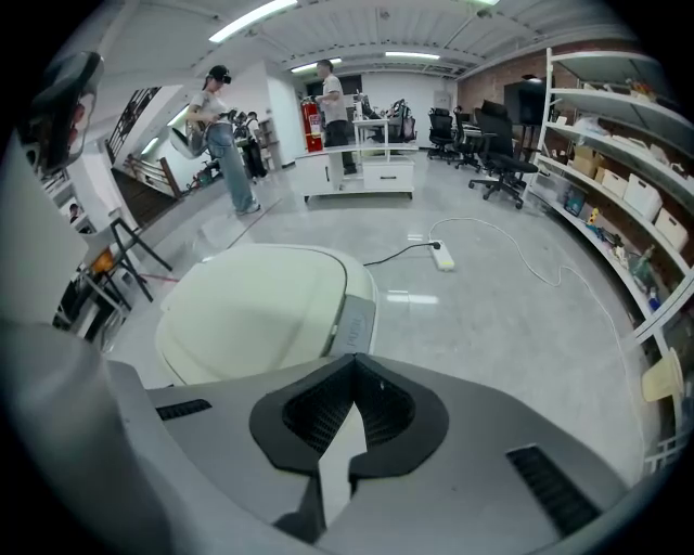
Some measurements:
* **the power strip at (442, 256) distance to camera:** 72.9 cm.
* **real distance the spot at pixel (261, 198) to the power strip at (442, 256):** 208.5 cm.
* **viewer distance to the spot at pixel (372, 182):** 121.4 cm.
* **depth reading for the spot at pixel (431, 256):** 77.9 cm.
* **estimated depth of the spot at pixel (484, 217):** 103.9 cm.
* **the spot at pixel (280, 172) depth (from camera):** 295.4 cm.
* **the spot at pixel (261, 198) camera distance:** 176.0 cm.
